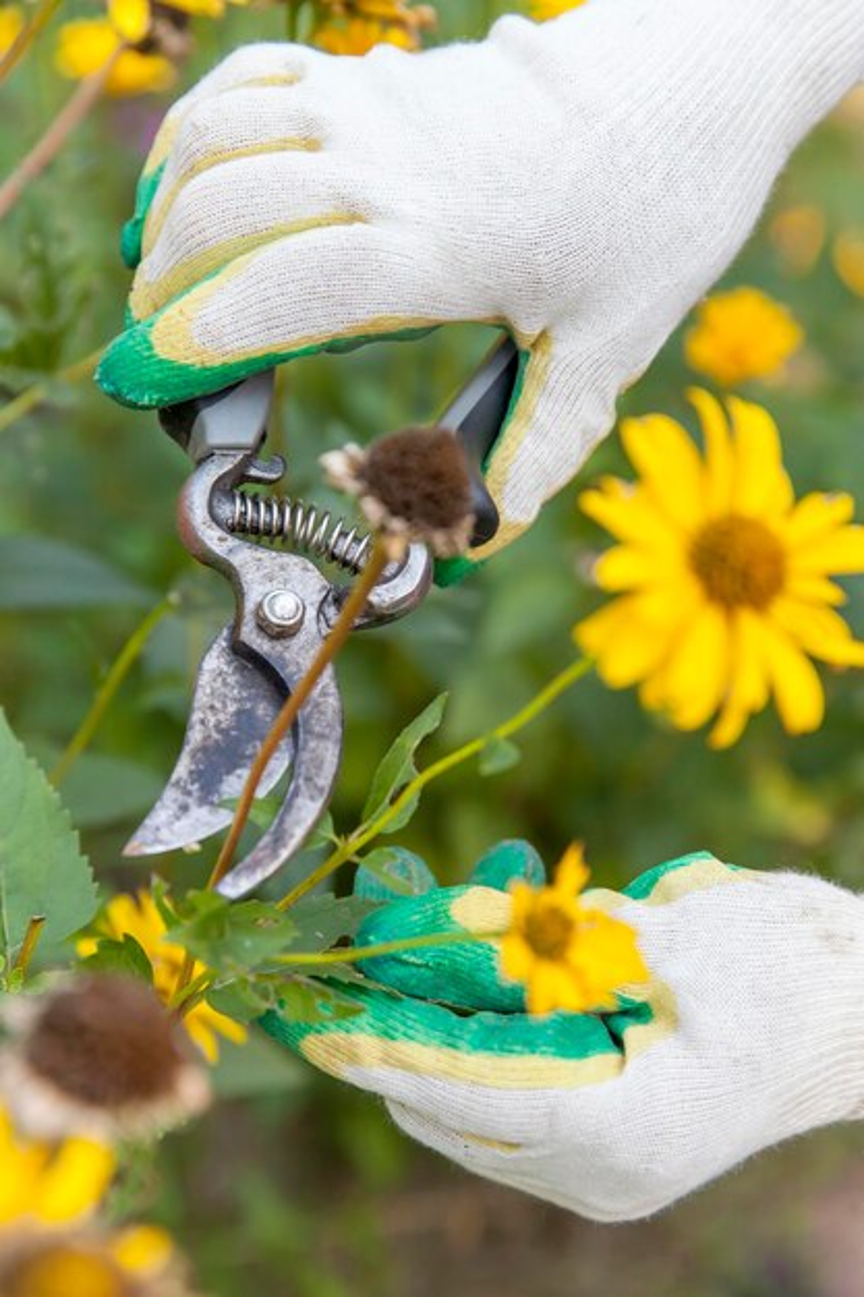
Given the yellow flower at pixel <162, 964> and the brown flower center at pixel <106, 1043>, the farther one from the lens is the yellow flower.
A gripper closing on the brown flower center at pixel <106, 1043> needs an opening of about 1.1 in.
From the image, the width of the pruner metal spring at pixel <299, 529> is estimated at 0.4 in.
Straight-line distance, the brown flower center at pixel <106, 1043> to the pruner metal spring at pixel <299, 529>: 7.3 in.
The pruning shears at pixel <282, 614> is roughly 2.3 in across.
